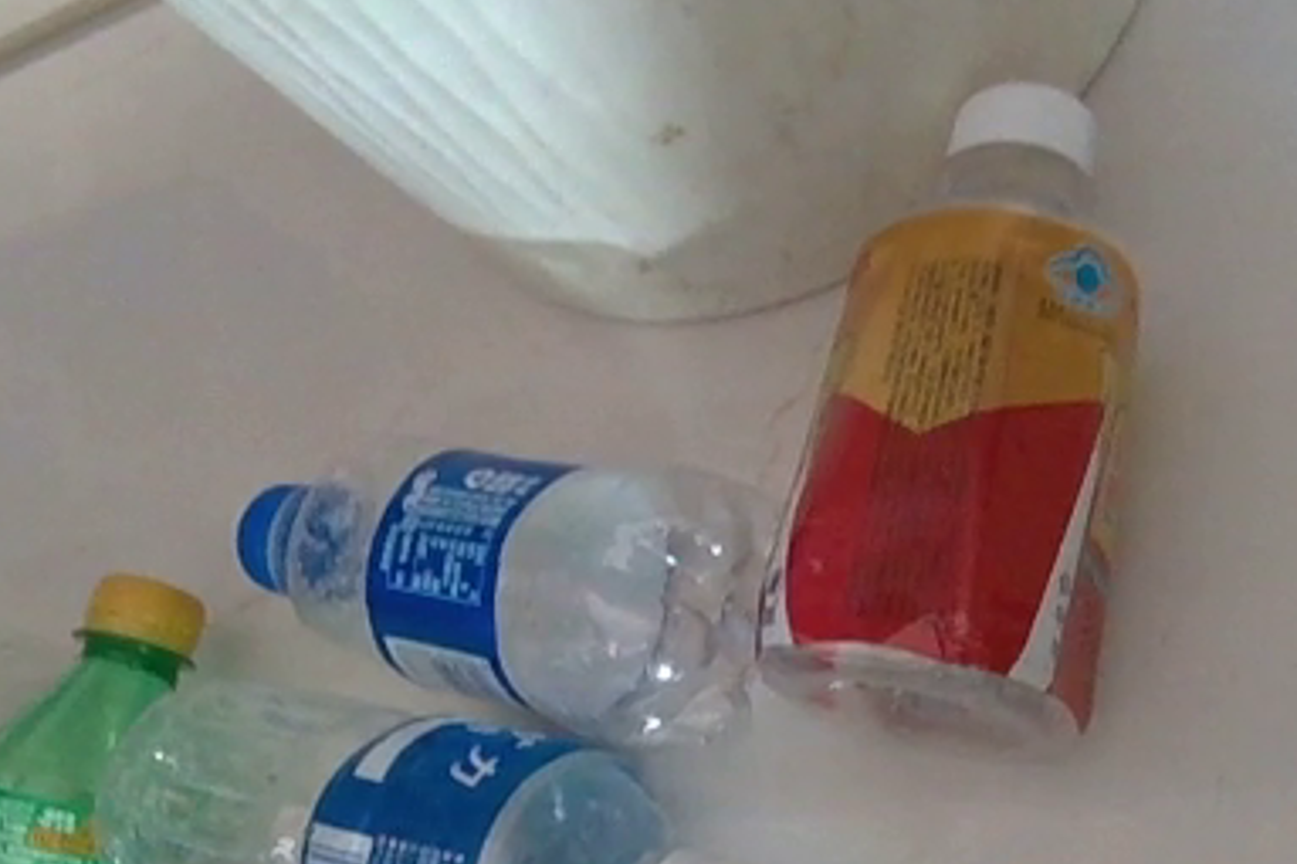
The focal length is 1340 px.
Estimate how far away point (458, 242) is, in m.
0.40
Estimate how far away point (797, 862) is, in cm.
27.8
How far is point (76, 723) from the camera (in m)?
0.33
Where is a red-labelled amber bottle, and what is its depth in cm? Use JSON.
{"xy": [963, 472], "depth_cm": 22.9}
